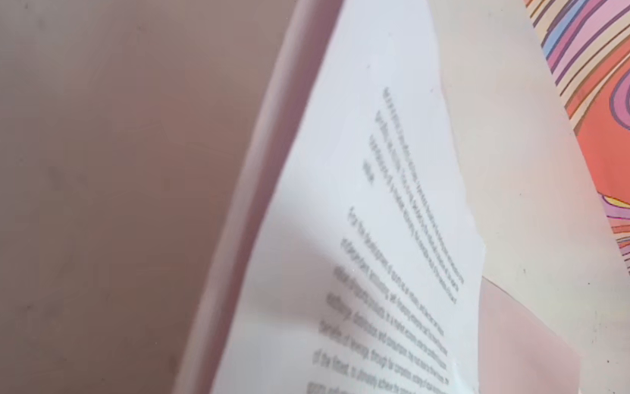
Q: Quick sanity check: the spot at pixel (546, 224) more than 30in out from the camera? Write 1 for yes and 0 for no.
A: 0
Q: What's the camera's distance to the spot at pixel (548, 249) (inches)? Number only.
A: 17.3
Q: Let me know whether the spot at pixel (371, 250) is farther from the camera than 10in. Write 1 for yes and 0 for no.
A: 0
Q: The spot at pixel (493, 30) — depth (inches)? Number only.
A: 15.1
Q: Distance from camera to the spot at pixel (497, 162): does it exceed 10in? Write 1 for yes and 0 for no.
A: 1
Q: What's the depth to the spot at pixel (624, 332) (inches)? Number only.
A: 27.8
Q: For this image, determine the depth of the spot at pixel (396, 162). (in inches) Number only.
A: 5.6
